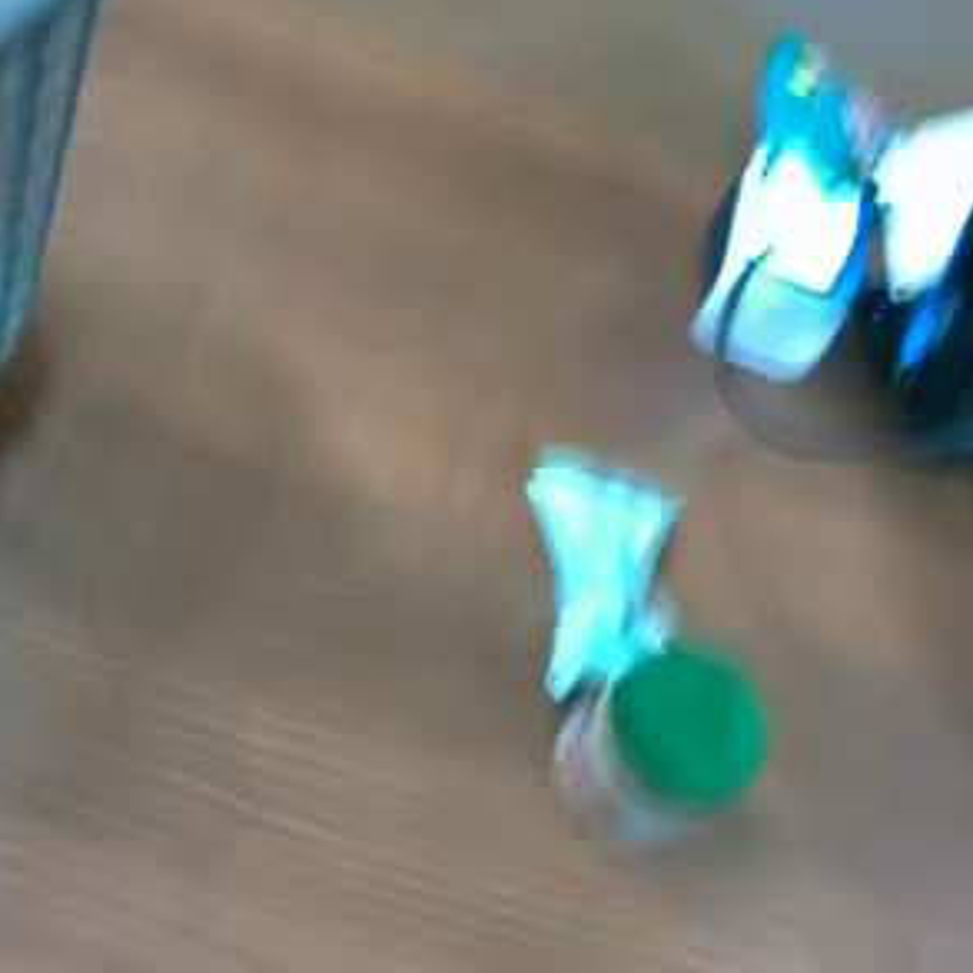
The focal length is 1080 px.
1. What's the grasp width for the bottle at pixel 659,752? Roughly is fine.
6 cm
